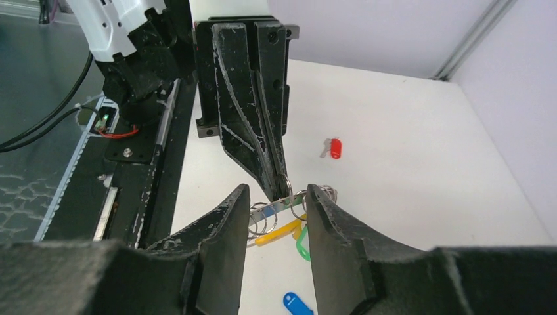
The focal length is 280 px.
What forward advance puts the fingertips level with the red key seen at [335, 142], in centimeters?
Around 29.9 cm.

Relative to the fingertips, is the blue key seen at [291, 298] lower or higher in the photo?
Lower.

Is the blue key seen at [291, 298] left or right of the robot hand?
Right.

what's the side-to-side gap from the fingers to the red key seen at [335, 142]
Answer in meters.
Right by 0.112 m.

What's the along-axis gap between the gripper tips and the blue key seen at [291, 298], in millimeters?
Around 12 mm.

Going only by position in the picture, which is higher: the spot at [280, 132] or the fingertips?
The spot at [280, 132].

